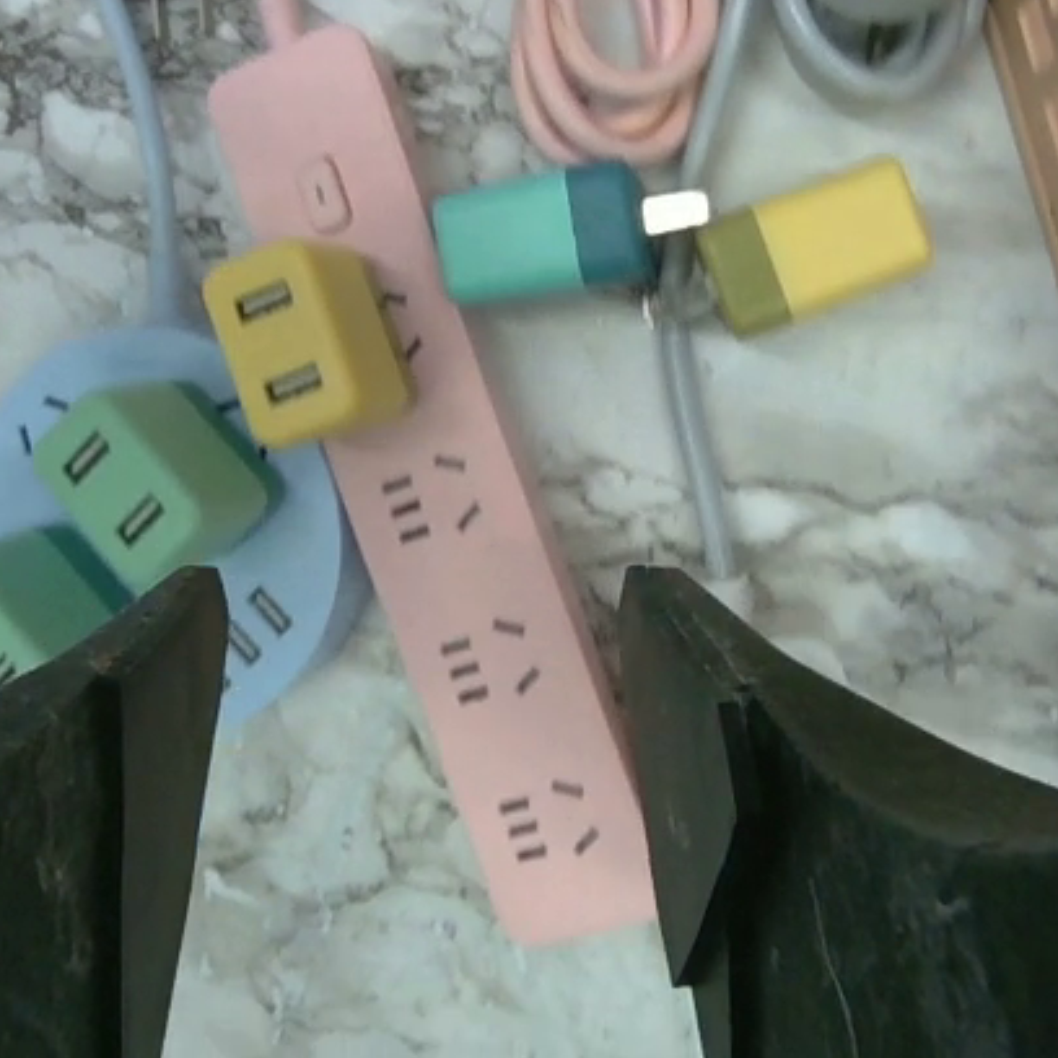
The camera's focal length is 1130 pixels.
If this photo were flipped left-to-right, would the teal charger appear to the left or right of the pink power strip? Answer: left
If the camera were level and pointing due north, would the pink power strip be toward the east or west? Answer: west
